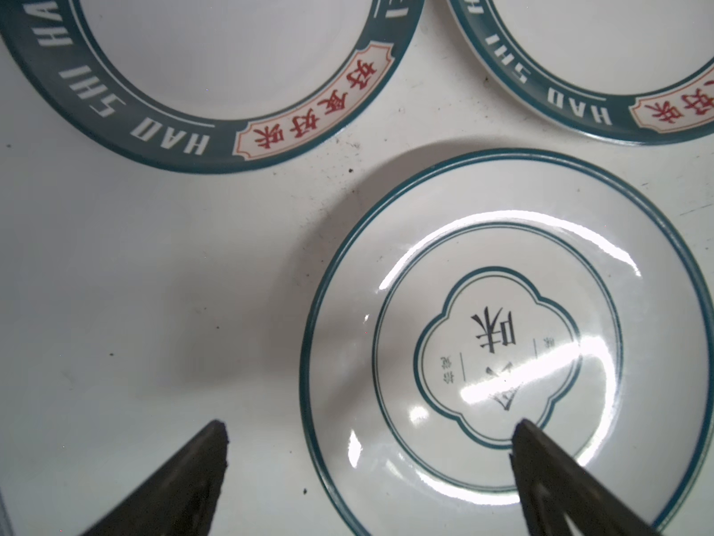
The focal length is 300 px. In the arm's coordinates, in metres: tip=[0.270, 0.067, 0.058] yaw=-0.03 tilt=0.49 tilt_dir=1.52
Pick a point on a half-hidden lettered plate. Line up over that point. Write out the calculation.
Half-hidden lettered plate: pixel (631, 71)
Going straight down, the gripper lands at: (365, 385)
Error right in the image ≈ 0.125 m
Error up in the image ≈ 0.133 m
Image right, in the arm's axes = (cos(yaw), sin(yaw)) = (cos(-0.03), sin(-0.03)) = (1.000, -0.030)
Image up, in the arm's axes = (-sin(yaw), cos(yaw)) = (0.030, 1.000)
Move = error right * image right + error up * image up = 0.125 * (1.000, -0.030) + 0.133 * (0.030, 1.000) = (0.129, 0.129) m
Goal = tip + move = (0.270, 0.067) + (0.129, 0.129) = (0.399, 0.196) m
Distance to move = sqrt(0.129^2 + 0.129^2) = 0.182 m
Lined up to begin with (within 0.02 m)? 0.182 >= 0.02, so no
